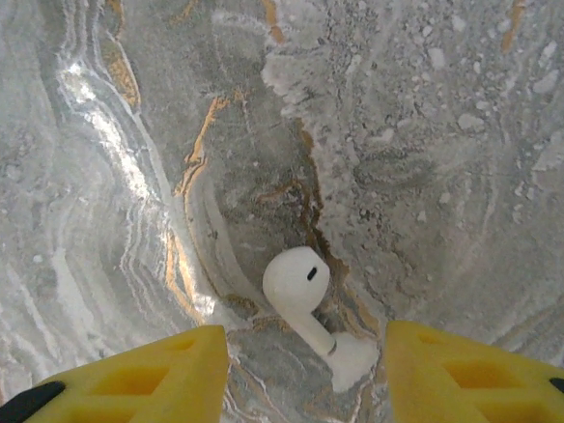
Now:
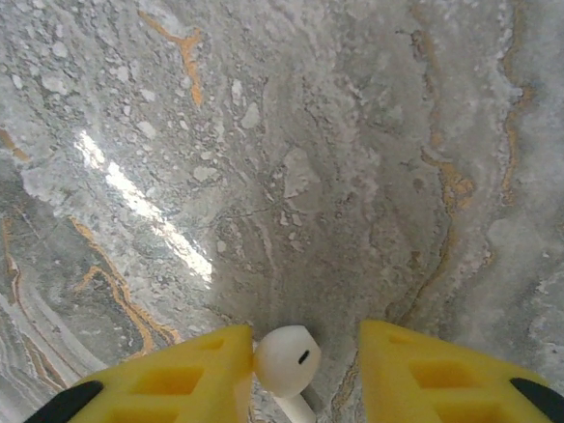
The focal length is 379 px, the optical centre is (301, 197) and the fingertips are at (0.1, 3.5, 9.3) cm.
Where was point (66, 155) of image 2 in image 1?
[331, 53]
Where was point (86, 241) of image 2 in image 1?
[302, 152]
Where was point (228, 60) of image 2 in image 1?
[557, 19]
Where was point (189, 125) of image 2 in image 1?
[482, 69]
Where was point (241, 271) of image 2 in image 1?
[450, 227]
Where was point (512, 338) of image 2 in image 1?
out of view
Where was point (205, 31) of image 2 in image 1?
out of view
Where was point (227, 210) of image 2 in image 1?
[471, 164]
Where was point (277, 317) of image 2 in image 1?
[459, 278]
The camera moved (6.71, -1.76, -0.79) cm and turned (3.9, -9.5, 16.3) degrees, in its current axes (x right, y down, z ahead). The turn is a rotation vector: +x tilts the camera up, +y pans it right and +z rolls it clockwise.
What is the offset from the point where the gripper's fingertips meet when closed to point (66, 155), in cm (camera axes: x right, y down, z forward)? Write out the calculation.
In image 1: (331, 53)
Lens distortion: small
Without the rotation = (331, 53) rotated by (-3.9, 9.5, -16.3) degrees = (355, 68)
Shift in x = 355 - 66 = 289 px
Pixels from centre = 355 - 301 = 54 px
Depth = (focal length * move right - pixels from centre * move ahead) / shift = (379 * 6.71 - 54 * (-0.79)) / 289 = (2543.09 - (-42.66)) / 289 = 2585.75 / 289 = 8.9 cm
Right of the camera = (x - centre x) * depth / focal length = (66 - 301) * 8.9 / 379 = -5.5 cm
Down from the camera = (y - centre y) * depth / focal length = (155 - 197) * 8.9 / 379 = -1.0 cm
Offset = (right, down, depth) - fingertips = (-5.5, -1.0, 8.9) - (0.1, 3.5, 9.3) = (-5.6, -4.5, -0.4) cm
Between the fingers? no
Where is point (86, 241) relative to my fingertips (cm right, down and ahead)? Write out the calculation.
In image 1: (302, 152)
Lens distortion: small
Without the rotation = (302, 152) rotated by (-3.9, 9.5, -16.3) degrees = (355, 170)
Shift in x = 355 - 86 = 269 px
Pixels from centre = 355 - 301 = 54 px
Depth = (focal length * move right - pixels from centre * move ahead) / shift = (379 * 6.71 - 54 * (-0.79)) / 269 = (2543.09 - (-42.66)) / 269 = 2585.75 / 269 = 9.6 cm
Right of the camera = (x - centre x) * depth / focal length = (86 - 301) * 9.6 / 379 = -5.4 cm
Down from the camera = (y - centre y) * depth / focal length = (241 - 197) * 9.6 / 379 = 1.1 cm
Offset = (right, down, depth) - fingertips = (-5.4, 1.1, 9.6) - (0.1, 3.5, 9.3) = (-5.5, -2.4, 0.3) cm
Between the fingers? no
